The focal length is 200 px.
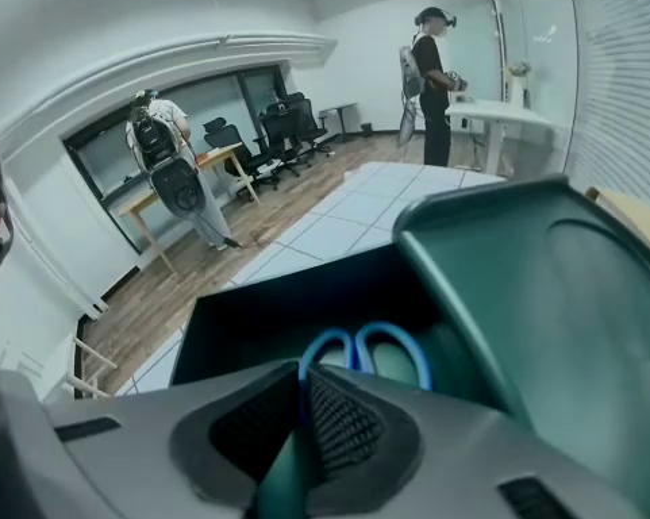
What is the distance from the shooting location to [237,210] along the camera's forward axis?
2556mm

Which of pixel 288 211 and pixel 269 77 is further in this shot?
pixel 269 77

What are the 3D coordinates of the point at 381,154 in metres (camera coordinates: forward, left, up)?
(2.858, -0.875, 1.577)

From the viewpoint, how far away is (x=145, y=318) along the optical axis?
4.510 ft

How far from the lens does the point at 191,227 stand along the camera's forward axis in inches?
100.29

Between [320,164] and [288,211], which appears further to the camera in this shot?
[320,164]

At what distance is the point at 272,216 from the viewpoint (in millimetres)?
2143

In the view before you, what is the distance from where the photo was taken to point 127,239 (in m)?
1.856

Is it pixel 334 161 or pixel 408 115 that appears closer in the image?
pixel 408 115

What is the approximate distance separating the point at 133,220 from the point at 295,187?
218.8cm

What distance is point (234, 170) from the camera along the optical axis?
8.482 ft

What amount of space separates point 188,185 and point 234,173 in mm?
1576

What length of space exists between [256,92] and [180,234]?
9.008 feet

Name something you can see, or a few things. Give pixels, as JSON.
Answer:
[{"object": "box", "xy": [261, 300]}, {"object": "scissors", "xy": [356, 338]}]

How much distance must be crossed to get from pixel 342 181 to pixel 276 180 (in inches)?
46.21

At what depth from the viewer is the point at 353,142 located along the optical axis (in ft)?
12.373

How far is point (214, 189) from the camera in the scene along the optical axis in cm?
263.4

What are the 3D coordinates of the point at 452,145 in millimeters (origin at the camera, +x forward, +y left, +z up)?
(2619, -1944, 1715)
